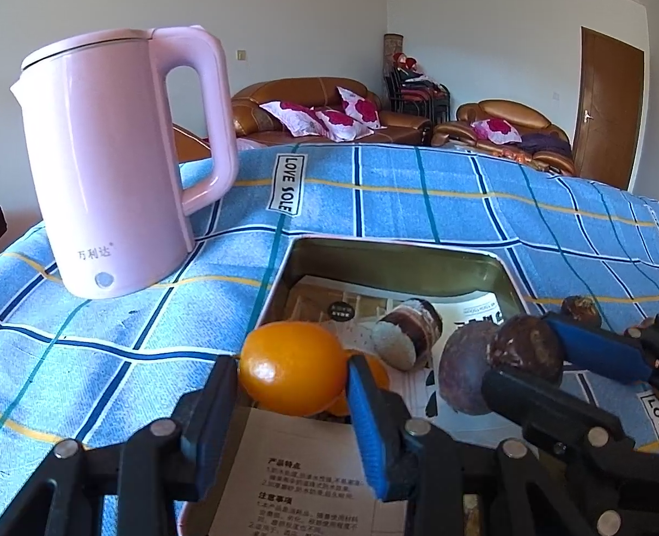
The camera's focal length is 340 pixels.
Question: What distance is there between the point at column 427, row 271 and the point at column 504, row 109? Use m. Digits only.
Answer: 3.89

Question: What distance separates the point at column 504, row 109 from the camera? Use m. Digits only.
Answer: 3.09

Question: Is it the point at column 427, row 271 or the point at column 296, row 172 that's farther from the camera?
Answer: point at column 296, row 172

